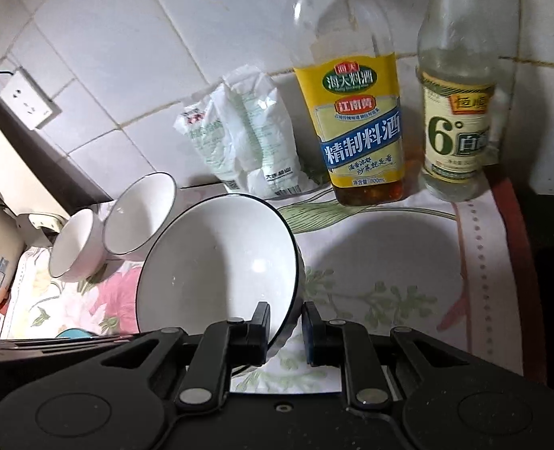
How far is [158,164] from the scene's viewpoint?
395 millimetres

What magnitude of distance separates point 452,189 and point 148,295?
0.272 metres

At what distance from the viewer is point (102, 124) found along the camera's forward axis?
1.105 ft

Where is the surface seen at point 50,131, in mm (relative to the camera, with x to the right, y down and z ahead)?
(-350, -151, 349)

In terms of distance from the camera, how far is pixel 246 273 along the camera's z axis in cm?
19.2

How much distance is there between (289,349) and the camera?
243 millimetres

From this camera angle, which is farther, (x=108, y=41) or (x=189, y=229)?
(x=108, y=41)

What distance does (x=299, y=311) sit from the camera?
0.469 feet

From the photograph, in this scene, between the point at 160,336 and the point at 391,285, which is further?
the point at 391,285

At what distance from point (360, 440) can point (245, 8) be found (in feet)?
0.905

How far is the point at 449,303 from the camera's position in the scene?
0.709 ft

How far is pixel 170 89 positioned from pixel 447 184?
29.7 centimetres

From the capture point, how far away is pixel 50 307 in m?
0.403

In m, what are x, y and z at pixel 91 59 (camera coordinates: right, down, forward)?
(-0.206, -0.188, 0.248)

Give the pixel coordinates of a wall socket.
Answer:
(26, 99)

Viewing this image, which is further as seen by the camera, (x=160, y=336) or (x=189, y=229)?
(x=189, y=229)

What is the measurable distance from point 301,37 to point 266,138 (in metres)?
0.114

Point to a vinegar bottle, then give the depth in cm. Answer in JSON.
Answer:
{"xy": [456, 125], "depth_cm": 19.3}

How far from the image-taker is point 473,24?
138mm

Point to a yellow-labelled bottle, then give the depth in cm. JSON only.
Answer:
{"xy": [362, 125], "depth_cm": 21.8}
